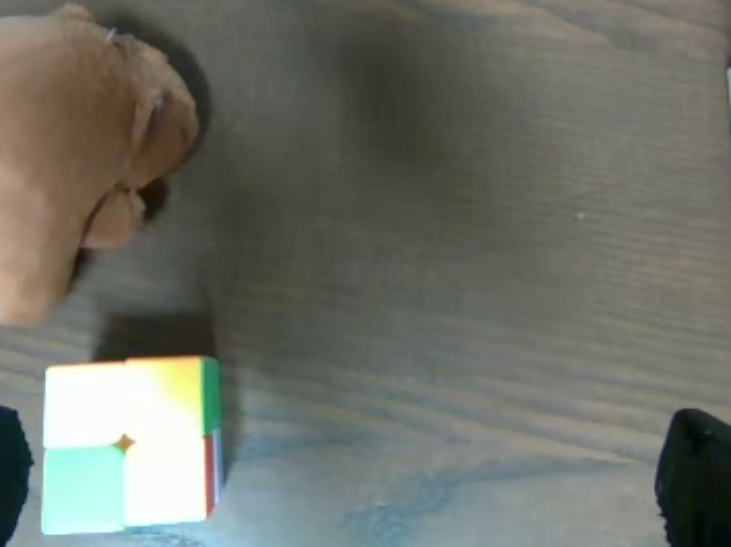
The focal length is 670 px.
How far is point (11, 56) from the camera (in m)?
0.198
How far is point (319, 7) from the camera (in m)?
0.301
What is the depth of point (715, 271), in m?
0.283
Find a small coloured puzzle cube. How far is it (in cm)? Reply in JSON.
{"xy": [133, 426], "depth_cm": 20.5}
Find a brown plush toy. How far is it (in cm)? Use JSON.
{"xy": [1, 147], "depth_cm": 19.3}
